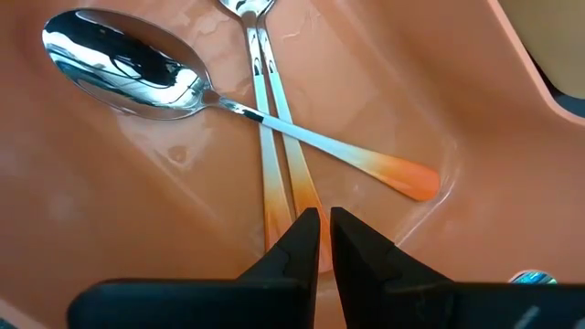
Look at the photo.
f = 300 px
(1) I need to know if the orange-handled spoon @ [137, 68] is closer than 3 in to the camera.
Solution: No.
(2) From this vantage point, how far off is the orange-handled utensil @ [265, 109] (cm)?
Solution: Approximately 12.8 cm.
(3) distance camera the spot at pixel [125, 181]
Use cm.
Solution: Approximately 11.6 cm.
